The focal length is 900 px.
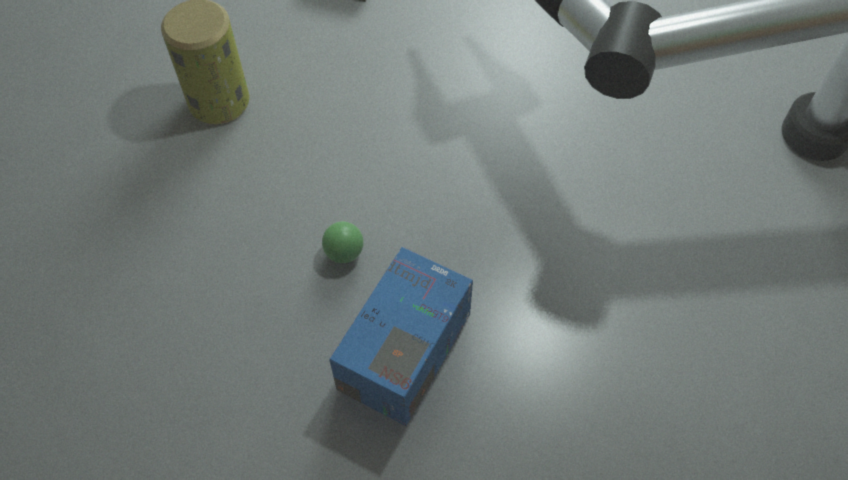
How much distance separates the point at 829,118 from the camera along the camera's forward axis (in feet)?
2.925

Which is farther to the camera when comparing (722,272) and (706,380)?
(722,272)

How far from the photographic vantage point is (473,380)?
809 mm

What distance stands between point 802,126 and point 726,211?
11.8 cm

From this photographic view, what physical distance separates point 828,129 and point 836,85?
60 millimetres

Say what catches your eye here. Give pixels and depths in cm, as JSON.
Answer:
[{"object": "box", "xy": [402, 335], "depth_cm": 75.6}]

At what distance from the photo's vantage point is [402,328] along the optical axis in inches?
29.90

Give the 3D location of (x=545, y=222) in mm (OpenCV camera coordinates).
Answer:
(120, -17, 894)

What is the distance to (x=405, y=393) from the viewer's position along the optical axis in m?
0.730

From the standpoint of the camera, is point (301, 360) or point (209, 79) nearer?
point (301, 360)

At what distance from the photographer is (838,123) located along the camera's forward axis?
0.896 m

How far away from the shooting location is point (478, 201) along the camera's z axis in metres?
0.907

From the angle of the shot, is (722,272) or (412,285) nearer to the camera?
(412,285)

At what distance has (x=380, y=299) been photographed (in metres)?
0.774

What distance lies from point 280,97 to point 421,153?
0.171m

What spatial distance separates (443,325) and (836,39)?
0.596m

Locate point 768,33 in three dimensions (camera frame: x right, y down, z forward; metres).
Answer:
(0.267, -0.160, 0.698)

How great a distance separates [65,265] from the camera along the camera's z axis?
872mm
